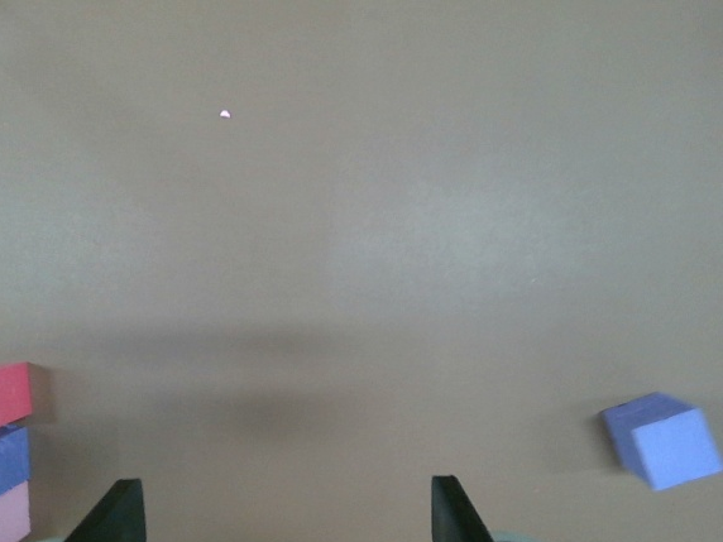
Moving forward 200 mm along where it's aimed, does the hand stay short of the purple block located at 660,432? yes
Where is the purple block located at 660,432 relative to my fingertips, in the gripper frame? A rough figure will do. 31 cm to the right, then 8 cm down, then 25 cm forward
